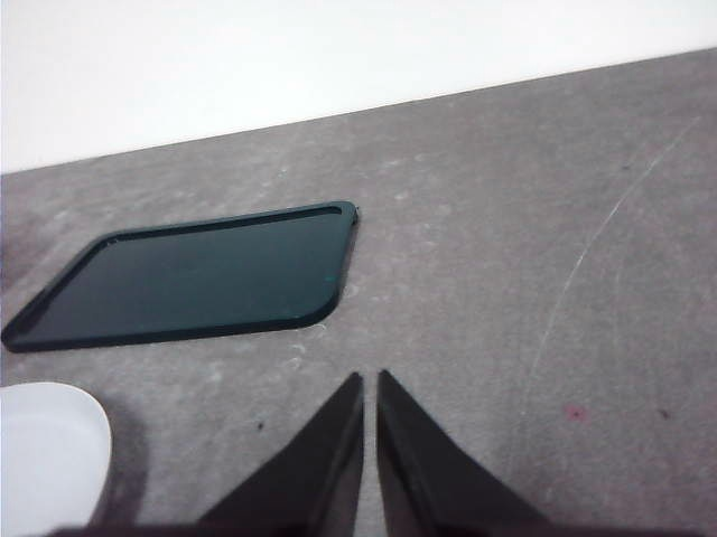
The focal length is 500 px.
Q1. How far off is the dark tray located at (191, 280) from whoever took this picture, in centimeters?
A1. Around 40.4 cm

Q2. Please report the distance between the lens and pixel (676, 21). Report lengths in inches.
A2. Around 23.5 in

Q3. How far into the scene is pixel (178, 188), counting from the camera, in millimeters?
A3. Around 591 mm

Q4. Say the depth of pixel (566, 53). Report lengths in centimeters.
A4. Around 62.8 cm

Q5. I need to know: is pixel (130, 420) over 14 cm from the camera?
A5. Yes

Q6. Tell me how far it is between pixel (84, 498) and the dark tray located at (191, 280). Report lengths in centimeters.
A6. Around 18.7 cm

